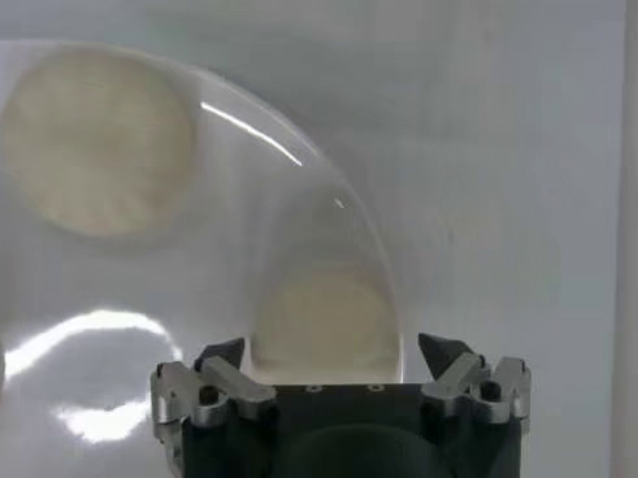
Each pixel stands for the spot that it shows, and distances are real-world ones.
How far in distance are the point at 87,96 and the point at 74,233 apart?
0.214ft

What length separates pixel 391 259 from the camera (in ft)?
0.867

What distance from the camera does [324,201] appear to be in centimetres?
23.6

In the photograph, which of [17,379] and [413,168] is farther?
[413,168]

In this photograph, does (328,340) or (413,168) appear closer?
(328,340)

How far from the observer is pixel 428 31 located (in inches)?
10.78

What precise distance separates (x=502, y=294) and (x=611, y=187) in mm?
125

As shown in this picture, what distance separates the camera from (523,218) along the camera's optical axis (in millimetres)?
295

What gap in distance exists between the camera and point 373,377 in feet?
0.775

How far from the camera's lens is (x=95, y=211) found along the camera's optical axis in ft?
0.685

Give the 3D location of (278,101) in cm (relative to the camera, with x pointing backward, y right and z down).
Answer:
(-24.3, -2.3, -7.7)

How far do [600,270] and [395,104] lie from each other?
201 millimetres

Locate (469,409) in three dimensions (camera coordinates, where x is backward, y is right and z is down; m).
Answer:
(-0.150, 0.053, 0.060)

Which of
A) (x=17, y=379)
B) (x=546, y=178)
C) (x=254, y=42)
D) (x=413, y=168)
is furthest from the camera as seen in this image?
(x=546, y=178)

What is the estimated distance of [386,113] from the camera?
26.4cm

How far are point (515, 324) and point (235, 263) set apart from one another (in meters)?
0.196

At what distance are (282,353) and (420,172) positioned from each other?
0.139 m

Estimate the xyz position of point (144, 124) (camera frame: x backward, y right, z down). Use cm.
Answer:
(-21.0, -8.6, -5.6)

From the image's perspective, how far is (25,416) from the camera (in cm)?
20.1

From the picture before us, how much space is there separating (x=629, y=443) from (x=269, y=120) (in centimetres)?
35.9

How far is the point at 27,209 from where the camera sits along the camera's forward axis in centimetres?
20.0

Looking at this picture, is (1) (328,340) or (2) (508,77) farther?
(2) (508,77)

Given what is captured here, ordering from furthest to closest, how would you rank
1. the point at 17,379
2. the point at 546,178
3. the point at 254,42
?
the point at 546,178 > the point at 254,42 > the point at 17,379
